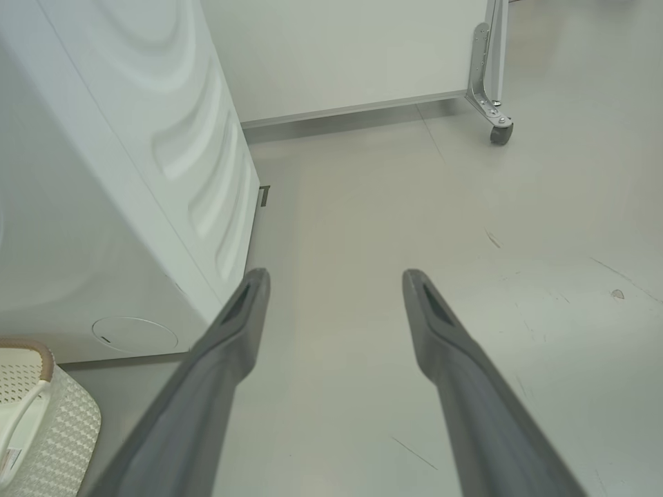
The straight-line distance between the castor at (501, 130) and point (78, 468) is 108 cm.
Straight-line distance, point (569, 297) to point (280, 313): 48 cm.
The distance from the camera to the castor at (501, 130) is 89 cm.
